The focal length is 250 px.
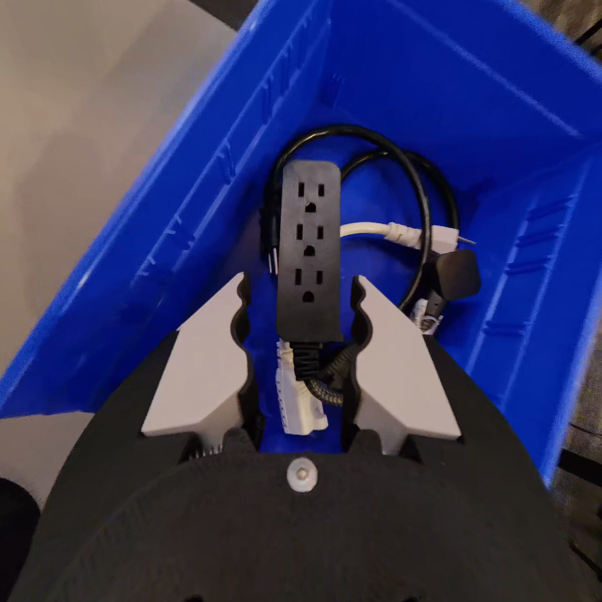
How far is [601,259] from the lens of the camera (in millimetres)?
135

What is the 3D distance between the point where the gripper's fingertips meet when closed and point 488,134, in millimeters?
183

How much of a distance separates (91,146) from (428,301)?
0.893 ft

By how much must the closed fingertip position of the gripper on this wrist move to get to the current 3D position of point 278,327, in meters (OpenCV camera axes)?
(-0.013, 0.030, -0.009)

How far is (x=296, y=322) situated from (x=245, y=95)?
0.119 metres

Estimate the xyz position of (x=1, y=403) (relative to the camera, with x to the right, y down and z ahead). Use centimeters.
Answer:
(-9.9, 3.4, 8.3)

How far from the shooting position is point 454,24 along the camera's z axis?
14.9 cm

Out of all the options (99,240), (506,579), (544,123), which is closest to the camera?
(506,579)

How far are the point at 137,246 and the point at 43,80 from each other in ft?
0.664

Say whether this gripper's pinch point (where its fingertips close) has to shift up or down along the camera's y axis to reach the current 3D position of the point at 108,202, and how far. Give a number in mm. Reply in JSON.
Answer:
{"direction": "up", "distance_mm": 59}

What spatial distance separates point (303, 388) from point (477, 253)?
0.181m

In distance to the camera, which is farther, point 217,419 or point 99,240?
point 99,240

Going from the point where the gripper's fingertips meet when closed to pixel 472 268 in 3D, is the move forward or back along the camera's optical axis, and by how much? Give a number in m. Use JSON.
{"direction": "forward", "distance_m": 0.023}

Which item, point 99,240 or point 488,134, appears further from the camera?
point 488,134

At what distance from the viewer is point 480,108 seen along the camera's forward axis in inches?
7.04

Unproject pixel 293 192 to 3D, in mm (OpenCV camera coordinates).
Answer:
(-4, -66, 153)

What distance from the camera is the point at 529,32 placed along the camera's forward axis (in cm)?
13.9

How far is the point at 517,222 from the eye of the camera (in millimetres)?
193

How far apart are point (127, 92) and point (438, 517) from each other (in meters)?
0.298

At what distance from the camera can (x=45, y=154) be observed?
184 mm

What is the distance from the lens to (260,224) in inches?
7.94

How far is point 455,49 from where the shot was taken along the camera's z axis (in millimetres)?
157

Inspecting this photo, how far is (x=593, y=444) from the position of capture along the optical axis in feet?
5.039

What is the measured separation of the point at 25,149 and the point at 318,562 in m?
0.288

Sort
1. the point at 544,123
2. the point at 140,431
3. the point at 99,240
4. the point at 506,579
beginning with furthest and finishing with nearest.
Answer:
the point at 544,123 → the point at 99,240 → the point at 140,431 → the point at 506,579

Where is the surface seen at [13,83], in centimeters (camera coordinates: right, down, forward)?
(-20.9, -15.8, 18.3)

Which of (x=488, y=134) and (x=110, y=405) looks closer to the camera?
(x=110, y=405)
